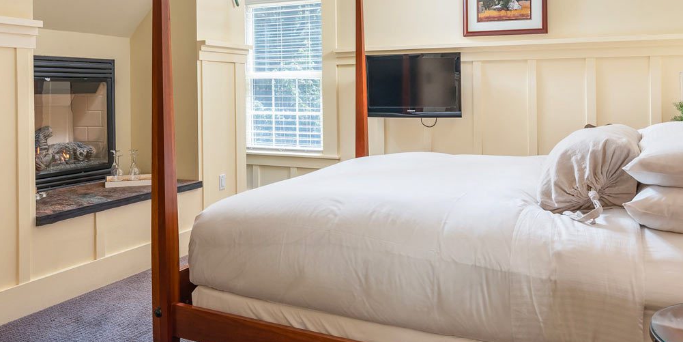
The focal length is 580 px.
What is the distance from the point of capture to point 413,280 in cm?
167

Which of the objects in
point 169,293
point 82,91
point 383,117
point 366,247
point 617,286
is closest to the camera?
point 617,286

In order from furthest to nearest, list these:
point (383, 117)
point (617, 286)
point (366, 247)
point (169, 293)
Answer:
point (383, 117)
point (169, 293)
point (366, 247)
point (617, 286)

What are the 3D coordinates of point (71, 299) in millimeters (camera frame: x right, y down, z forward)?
(-1397, 661, 3031)

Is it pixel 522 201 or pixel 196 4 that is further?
pixel 196 4

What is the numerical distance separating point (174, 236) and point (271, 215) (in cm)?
39

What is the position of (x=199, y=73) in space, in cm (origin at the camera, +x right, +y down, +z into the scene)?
(-94, -65, 380)

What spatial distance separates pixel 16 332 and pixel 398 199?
1879 mm

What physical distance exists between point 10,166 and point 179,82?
4.84 ft

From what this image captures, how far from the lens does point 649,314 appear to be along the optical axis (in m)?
1.44

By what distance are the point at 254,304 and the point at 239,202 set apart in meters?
0.35

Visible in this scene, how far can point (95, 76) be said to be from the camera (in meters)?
3.81

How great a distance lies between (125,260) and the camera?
3391mm

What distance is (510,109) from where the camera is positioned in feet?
14.1

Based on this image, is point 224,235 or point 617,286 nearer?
point 617,286

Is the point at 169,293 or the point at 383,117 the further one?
the point at 383,117

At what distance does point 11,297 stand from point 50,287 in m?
0.22

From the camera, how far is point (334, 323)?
1.81 meters

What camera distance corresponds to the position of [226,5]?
13.3ft

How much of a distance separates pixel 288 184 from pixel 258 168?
3072 mm

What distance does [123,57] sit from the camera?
405cm

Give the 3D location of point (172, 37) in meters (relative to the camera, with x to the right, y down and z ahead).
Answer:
(-1.19, -0.93, 4.00)

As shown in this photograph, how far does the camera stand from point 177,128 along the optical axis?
3989 millimetres
